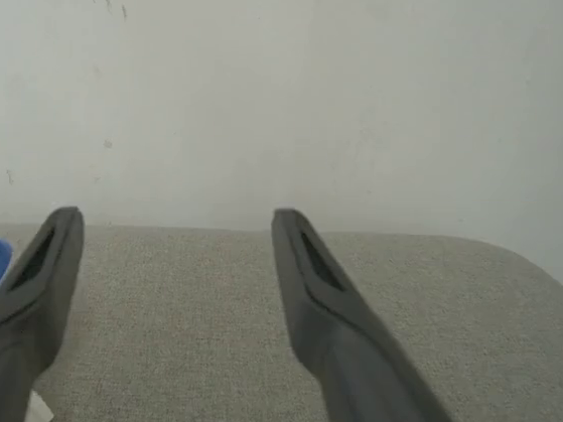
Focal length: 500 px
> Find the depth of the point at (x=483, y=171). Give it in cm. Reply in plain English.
Close to 62.7 centimetres.
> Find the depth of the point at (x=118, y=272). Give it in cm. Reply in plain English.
Close to 40.1 centimetres.
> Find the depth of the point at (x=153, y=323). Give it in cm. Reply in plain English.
Close to 34.9 centimetres.
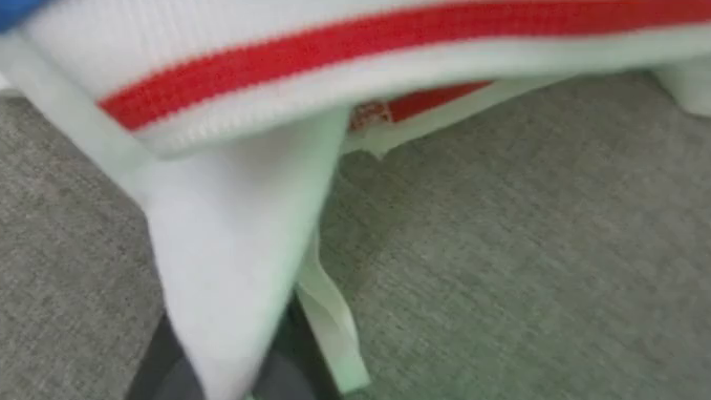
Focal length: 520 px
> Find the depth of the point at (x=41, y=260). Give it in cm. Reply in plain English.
Close to 8.9 centimetres.
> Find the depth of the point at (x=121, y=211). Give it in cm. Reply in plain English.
Close to 9.3 centimetres.
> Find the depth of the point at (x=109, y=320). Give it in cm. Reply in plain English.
Close to 9.1 centimetres.
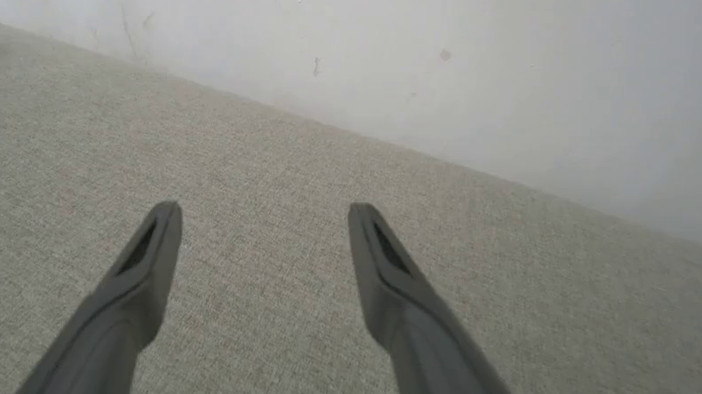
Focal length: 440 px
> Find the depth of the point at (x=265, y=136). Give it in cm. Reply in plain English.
Close to 31.5 centimetres.
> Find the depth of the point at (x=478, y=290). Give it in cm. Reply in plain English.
Close to 24.2 centimetres.
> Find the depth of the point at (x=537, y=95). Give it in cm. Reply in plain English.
Close to 42.1 centimetres.
